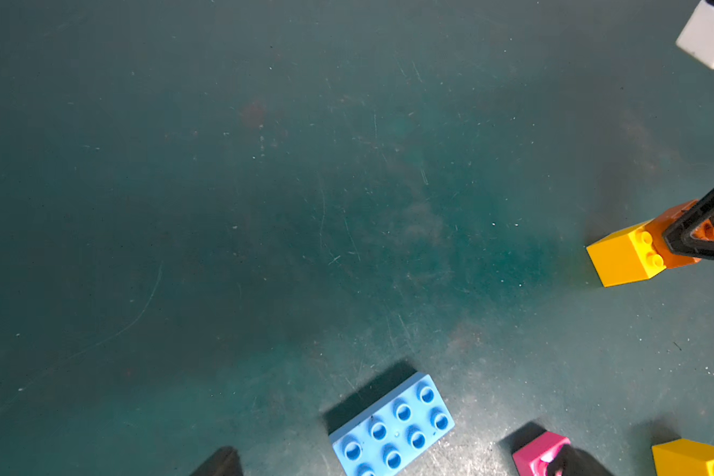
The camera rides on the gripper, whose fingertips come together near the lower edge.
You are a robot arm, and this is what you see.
axial distance tip to the pink brick located at (531, 459): 0.08m
jaw tip to the long blue plastic brick located at (406, 421) distance: 0.10m
lateral correction for the pink brick located at (531, 459): right: 0.08m
the yellow brick located at (703, 473) left or right of hand: right
